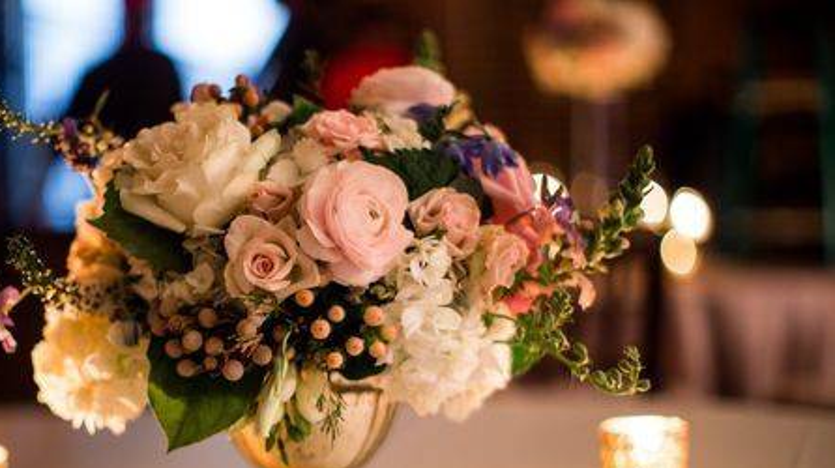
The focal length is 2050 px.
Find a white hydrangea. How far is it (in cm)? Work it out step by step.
Location: (442, 341)
Endpoints: (418, 244), (465, 418)
Apparent size = sqrt((465 - 418)^2 + (418 - 244)^2) = 180 px
Real size: about 12.2 cm
Distance = focal length * real size / apparent size = 2050 * 12.2 / 180 = 138.9 cm
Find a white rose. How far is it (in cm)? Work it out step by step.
Location: (193, 169)
Endpoints: (120, 201), (276, 131)
Apparent size = sqrt((276 - 120)^2 + (201 - 131)^2) = 171 px
Real size: about 11.2 cm
Distance = focal length * real size / apparent size = 2050 * 11.2 / 171 = 134.3 cm
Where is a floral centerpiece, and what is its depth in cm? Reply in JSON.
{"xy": [302, 268], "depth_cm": 133.2}
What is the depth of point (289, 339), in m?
1.366
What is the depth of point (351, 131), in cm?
137.1
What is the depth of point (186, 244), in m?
1.366
